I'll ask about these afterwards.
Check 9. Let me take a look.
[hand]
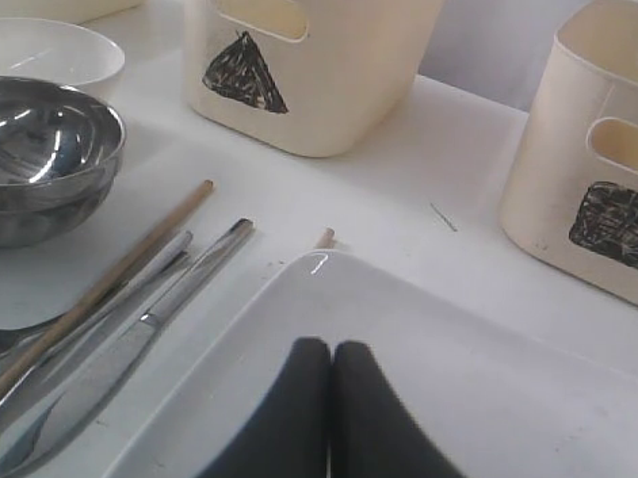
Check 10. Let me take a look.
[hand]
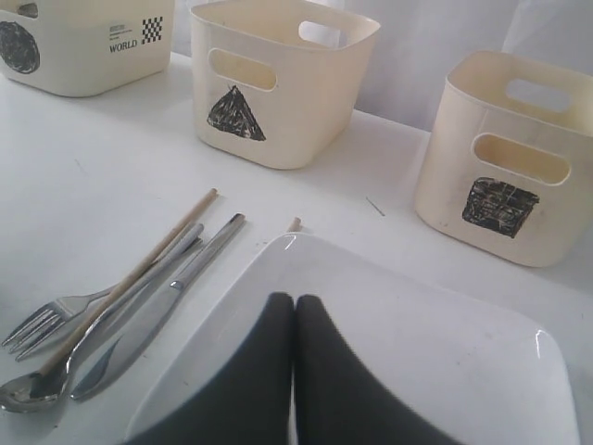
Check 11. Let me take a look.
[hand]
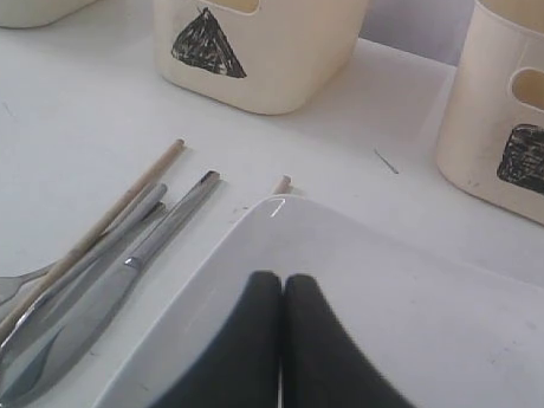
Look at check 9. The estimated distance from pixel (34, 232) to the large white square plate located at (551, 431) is 290 mm.
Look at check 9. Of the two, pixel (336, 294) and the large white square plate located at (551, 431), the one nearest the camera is the large white square plate located at (551, 431).
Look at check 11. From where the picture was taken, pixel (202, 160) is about 469 mm away.
